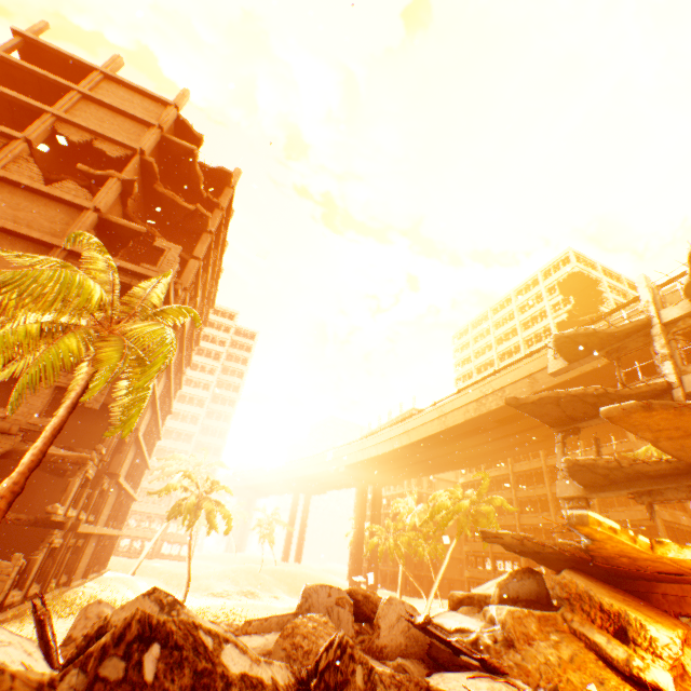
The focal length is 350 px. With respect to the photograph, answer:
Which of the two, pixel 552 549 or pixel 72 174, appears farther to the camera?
pixel 72 174

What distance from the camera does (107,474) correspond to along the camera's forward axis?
22875mm

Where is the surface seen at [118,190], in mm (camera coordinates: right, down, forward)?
(-14061, -9585, 21375)

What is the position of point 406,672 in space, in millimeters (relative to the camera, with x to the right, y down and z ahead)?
(1455, 7791, 8242)

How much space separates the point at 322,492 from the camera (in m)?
77.1

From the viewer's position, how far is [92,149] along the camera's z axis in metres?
23.3

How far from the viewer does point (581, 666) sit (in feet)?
27.2

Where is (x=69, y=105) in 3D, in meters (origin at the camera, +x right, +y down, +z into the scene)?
(-18.00, -15.68, 22.55)

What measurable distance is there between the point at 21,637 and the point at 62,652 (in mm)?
4431

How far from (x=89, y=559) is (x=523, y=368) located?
116 ft

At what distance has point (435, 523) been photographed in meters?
60.6

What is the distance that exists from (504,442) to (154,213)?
131 feet

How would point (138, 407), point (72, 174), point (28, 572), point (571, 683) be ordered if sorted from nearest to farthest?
point (571, 683) < point (138, 407) < point (28, 572) < point (72, 174)

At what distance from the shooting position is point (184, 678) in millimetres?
2566

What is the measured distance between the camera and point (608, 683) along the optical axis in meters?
7.83

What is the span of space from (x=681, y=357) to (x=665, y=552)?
772 centimetres

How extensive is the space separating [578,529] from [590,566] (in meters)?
4.24

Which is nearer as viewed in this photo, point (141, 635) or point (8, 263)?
point (141, 635)

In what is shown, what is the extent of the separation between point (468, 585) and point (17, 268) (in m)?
56.2

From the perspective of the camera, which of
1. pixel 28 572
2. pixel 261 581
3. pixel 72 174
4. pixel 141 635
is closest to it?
pixel 141 635

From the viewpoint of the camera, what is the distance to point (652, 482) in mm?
11539

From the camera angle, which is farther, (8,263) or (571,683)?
(8,263)

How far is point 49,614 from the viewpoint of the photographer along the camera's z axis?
6.45 m
